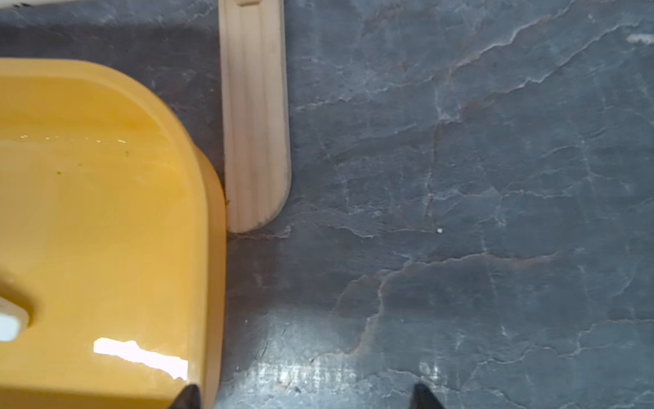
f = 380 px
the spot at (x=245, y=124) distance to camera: 18 cm
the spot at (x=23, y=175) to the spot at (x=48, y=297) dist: 6 cm
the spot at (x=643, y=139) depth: 19 cm
